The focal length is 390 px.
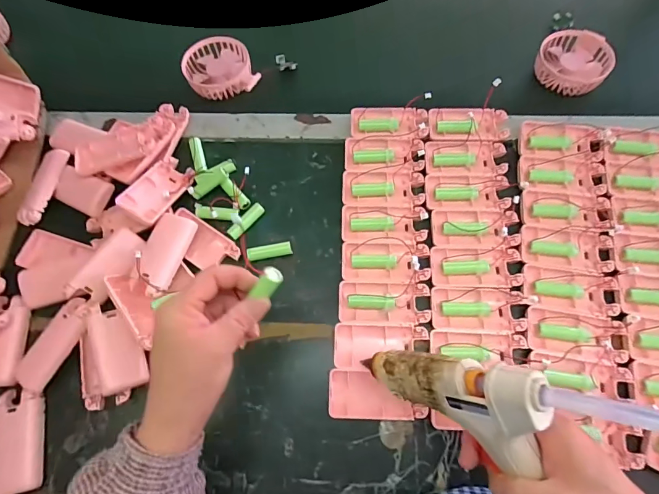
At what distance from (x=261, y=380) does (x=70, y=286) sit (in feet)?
0.730

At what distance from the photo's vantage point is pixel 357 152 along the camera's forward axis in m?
0.469

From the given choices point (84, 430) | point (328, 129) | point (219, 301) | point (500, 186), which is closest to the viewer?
point (219, 301)

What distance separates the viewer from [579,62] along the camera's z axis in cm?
50.9

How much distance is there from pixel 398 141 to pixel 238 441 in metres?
0.373

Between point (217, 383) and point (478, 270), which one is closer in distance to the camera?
point (217, 383)

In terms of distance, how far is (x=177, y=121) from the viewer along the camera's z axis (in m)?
0.484

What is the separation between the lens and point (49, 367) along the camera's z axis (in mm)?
393

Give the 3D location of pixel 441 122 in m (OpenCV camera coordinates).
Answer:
(0.139, -0.154, 0.478)

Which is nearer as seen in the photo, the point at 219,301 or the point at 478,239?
the point at 219,301

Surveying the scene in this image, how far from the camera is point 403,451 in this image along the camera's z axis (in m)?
0.370

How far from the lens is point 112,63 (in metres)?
0.756

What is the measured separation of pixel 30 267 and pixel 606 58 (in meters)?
0.742

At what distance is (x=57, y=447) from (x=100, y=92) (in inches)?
25.79

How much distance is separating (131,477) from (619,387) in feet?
1.395

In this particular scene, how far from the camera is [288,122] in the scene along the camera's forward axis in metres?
0.503

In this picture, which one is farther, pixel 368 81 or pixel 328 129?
pixel 368 81

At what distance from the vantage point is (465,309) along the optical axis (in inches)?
15.77

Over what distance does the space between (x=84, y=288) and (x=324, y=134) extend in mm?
326

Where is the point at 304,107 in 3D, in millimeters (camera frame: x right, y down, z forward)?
(-48, -267, 739)

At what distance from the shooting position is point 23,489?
1.185 feet

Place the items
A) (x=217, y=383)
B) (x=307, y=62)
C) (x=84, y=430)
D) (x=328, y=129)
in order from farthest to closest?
(x=307, y=62) → (x=328, y=129) → (x=84, y=430) → (x=217, y=383)

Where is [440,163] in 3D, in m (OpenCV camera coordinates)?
(0.133, -0.100, 0.468)
